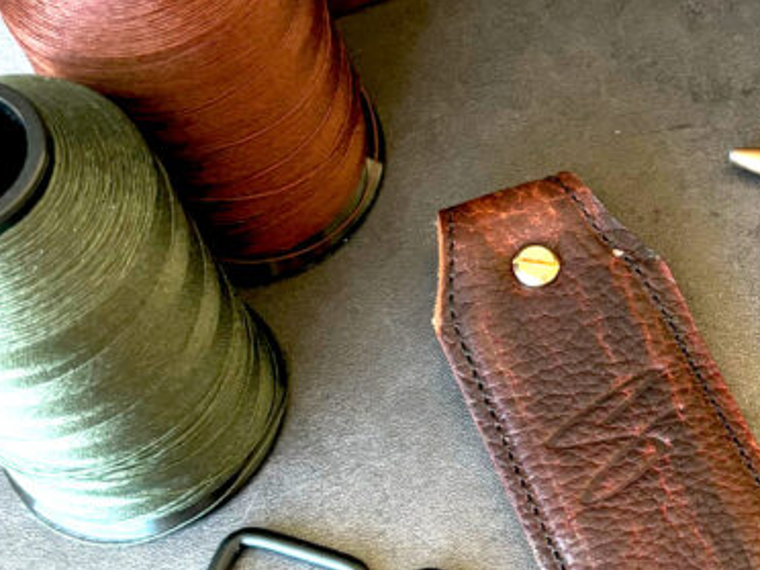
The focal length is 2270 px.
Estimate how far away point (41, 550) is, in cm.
49.5
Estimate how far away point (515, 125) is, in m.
0.532
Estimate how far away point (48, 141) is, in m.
0.419
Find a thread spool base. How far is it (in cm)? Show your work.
Location: (199, 507)
Edge pixels: (74, 540), (285, 409)
Span in pixels = sqrt((285 - 74)**2 + (540 - 409)**2) = 248 px
Physical span ~ 5.3 cm
Depth = focal length * physical span / span in pixels = 2270 * 5.3 / 248 = 48.5 cm
